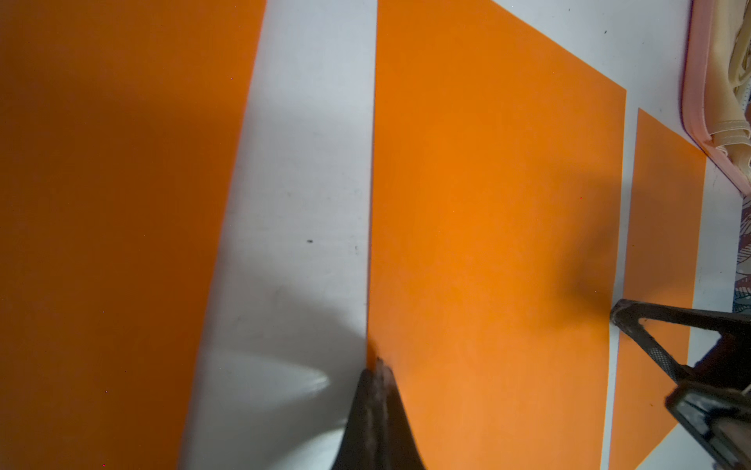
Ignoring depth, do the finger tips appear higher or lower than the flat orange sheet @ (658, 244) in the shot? lower
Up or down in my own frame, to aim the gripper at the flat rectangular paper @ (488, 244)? up
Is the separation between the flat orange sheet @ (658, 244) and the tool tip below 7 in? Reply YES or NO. NO
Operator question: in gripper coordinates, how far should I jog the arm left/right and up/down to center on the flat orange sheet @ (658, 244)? right 10.2 in; down 1.2 in
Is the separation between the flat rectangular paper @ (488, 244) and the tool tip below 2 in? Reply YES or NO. NO
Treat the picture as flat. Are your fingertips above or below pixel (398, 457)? above
